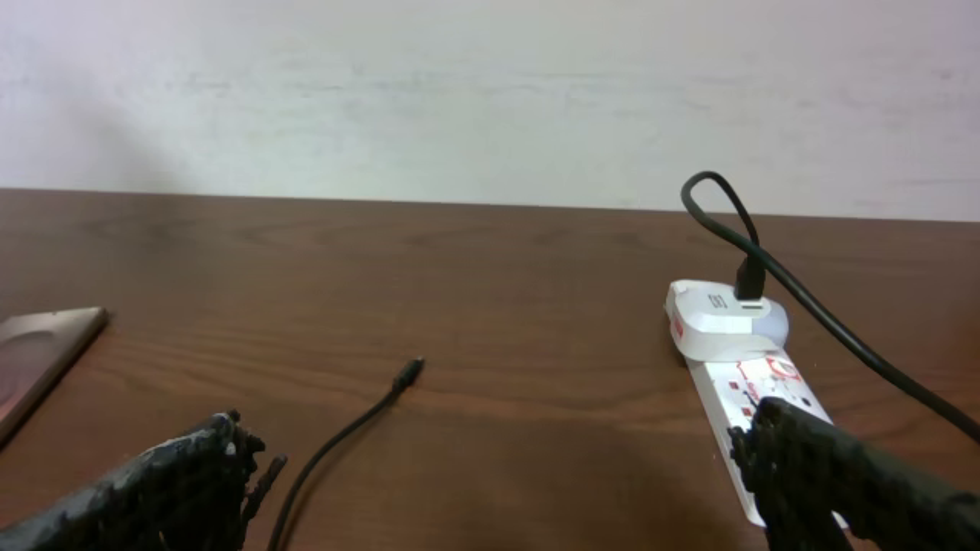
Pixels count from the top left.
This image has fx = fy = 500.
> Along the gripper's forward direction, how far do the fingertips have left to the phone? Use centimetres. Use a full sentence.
The forward distance from the fingertips along the tool axis to the phone is 25.2 centimeters.
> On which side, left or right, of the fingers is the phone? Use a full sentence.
To grasp the phone, the jaws have to slide left.
